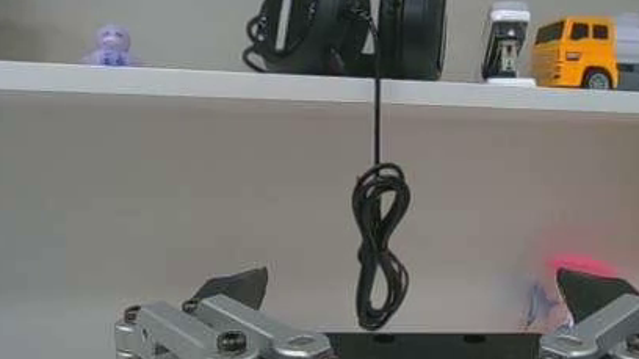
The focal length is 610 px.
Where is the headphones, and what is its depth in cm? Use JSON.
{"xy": [314, 24], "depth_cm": 45.8}
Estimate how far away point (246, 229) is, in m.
0.657
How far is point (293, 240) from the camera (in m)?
0.671
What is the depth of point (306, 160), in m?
0.674
